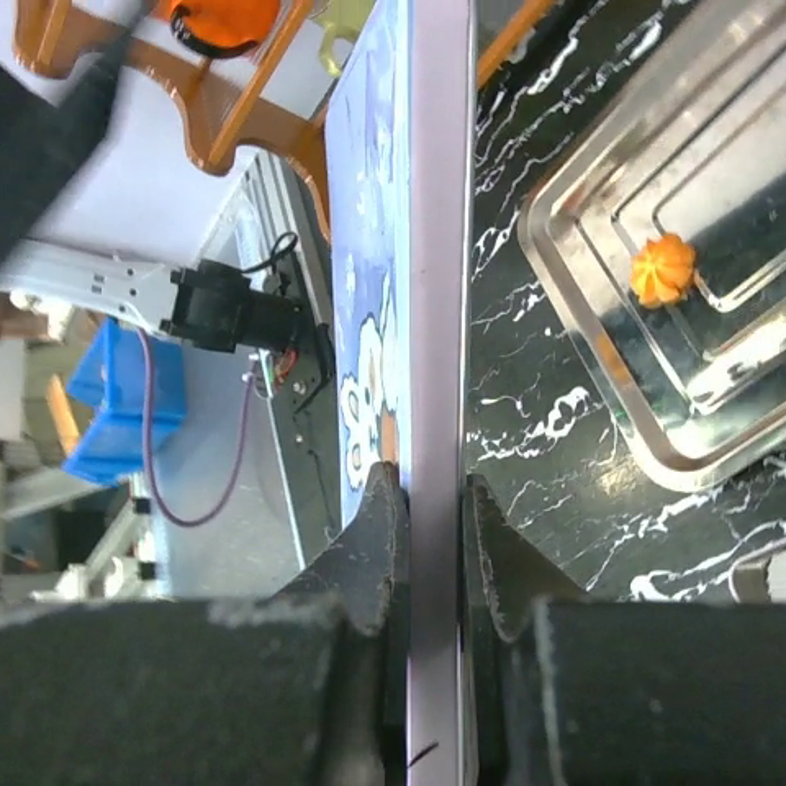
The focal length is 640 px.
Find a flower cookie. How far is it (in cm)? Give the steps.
Position in the image: (660, 267)
Edge pixels: (662, 236), (662, 305)
Apparent span = 305 - 236 = 69 px
Physical span ≈ 4.3 cm
Depth = focal length · physical span / apparent span = 640 · 4.3 / 69 = 39.9 cm
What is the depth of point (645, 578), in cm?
38.8
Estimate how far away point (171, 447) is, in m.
0.962
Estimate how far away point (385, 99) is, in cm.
14.4
